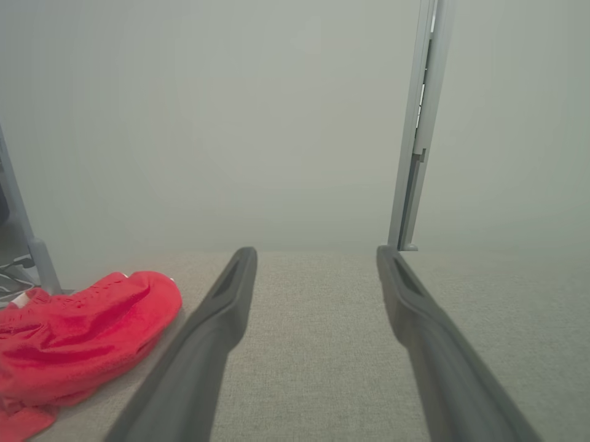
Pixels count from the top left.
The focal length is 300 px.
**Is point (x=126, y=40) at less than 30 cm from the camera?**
No

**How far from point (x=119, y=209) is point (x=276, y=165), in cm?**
My estimate is 41 cm.

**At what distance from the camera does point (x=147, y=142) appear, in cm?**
Depth: 73 cm.

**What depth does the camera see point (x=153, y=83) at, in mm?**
683 mm or so.

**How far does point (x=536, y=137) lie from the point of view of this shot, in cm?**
68 cm, roughly.

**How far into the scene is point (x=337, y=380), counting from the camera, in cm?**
It's 24 cm away.

